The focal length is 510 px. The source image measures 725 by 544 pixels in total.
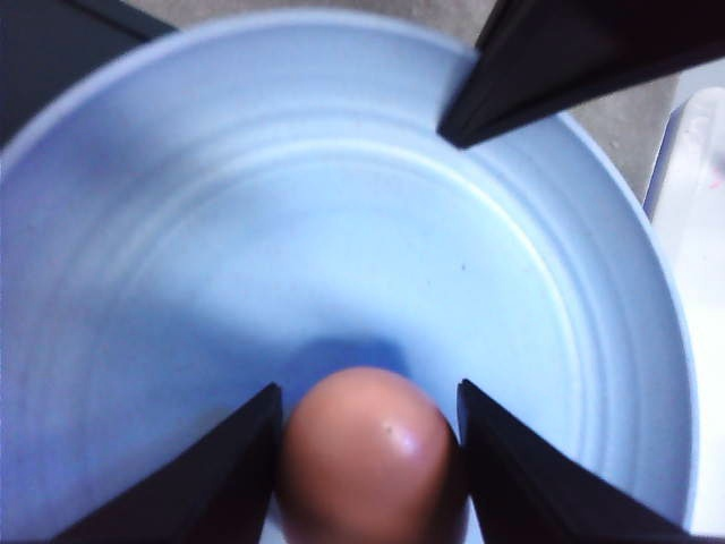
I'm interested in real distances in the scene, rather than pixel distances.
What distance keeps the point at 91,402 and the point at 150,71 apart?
0.281 feet

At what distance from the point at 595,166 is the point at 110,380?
154mm

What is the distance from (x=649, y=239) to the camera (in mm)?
162

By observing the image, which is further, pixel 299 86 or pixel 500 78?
pixel 299 86

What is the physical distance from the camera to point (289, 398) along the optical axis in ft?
0.516

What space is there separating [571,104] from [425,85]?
1.90 inches

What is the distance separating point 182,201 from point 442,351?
3.63 inches

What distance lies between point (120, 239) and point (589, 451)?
0.155 m

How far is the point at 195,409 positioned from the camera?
150 mm

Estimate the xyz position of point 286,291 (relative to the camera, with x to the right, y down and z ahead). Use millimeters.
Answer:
(-28, 6, 160)

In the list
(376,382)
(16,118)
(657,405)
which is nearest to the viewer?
(376,382)

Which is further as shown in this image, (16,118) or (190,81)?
(16,118)

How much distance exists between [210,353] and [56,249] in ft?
0.160

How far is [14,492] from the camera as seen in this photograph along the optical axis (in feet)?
0.386

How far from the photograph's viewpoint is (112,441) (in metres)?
0.136

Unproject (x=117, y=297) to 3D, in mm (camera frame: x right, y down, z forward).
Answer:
(-72, 7, 143)

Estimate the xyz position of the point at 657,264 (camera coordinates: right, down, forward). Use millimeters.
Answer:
(88, -2, 162)

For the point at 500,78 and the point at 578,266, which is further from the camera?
the point at 578,266

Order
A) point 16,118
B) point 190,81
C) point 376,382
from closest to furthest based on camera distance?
1. point 376,382
2. point 190,81
3. point 16,118

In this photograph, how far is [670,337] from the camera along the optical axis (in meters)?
0.162

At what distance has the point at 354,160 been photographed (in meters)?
0.164

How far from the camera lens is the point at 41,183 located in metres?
0.121

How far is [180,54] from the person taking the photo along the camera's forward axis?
4.99 inches
